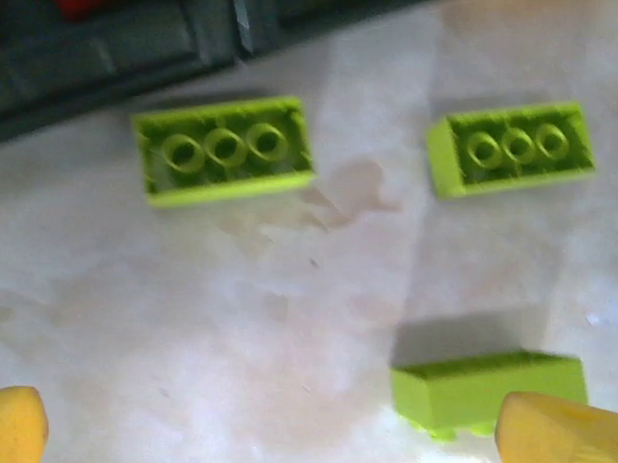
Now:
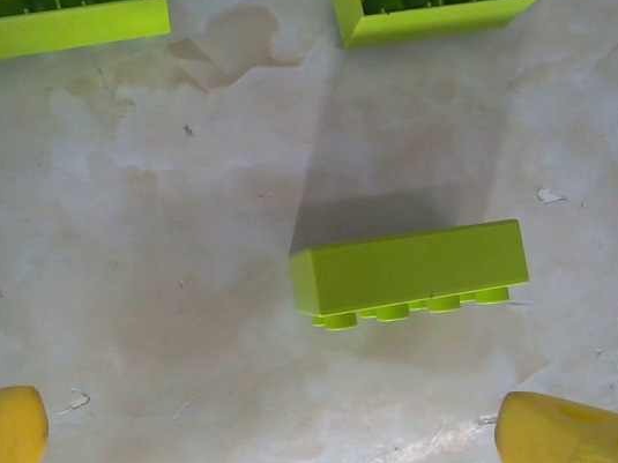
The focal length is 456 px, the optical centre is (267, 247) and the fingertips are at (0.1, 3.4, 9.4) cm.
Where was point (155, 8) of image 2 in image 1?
[302, 176]
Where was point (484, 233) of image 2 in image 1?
[555, 369]
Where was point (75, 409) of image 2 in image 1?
out of view
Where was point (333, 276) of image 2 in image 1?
[441, 402]
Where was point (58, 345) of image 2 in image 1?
[210, 437]
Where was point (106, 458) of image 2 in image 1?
out of view
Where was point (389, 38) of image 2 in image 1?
[476, 195]
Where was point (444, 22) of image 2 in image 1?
[520, 187]
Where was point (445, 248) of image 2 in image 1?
[525, 381]
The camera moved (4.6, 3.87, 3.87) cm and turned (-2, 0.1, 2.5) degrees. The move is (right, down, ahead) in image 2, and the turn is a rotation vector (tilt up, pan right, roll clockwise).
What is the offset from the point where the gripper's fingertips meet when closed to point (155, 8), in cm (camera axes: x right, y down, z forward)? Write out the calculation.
Match in image 1: (302, 176)
Lens distortion: small
With the camera's turn undone = (302, 176) rotated by (2, -0.1, -2.5) degrees = (298, 158)
Shift in y = 158 - 8 = 150 px
Pixels from centre = 158 - 247 = -89 px
Depth = (focal length * move down - pixels from centre * move ahead) / shift = (456 * 3.87 - (-89) * 3.87) / 150 = (1764.72 - (-344.43)) / 150 = 2109.15 / 150 = 14.1 cm
Right of the camera = (x - centre x) * depth / focal length = (155 - 267) * 14.1 / 456 = -3.5 cm
Down from the camera = (y - centre y) * depth / focal length = (8 - 247) * 14.1 / 456 = -7.4 cm
From the fingertips = (right, down, depth) - fingertips = (-3.5, -7.4, 14.1) - (0.1, 3.4, 9.4) = (-3.6, -10.8, 4.7) cm
Is that point where the fingertips would close? no
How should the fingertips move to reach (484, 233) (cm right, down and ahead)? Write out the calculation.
Match in image 1: (555, 369)
Lens distortion: small
With the camera's turn undone = (555, 369) rotated by (2, -0.1, -2.5) degrees = (556, 339)
Shift in y = 339 - 233 = 106 px
Pixels from centre = 339 - 247 = 92 px
Depth = (focal length * move down - pixels from centre * move ahead) / shift = (456 * 3.87 - 92 * 3.87) / 106 = (1764.72 - 356.04) / 106 = 1408.68 / 106 = 13.3 cm
Right of the camera = (x - centre x) * depth / focal length = (484 - 267) * 13.3 / 456 = 6.3 cm
Down from the camera = (y - centre y) * depth / focal length = (233 - 247) * 13.3 / 456 = -0.4 cm
From the fingertips = (right, down, depth) - fingertips = (6.3, -0.4, 13.3) - (0.1, 3.4, 9.4) = (6.2, -3.8, 3.9) cm
Is that point where the fingertips would close? no
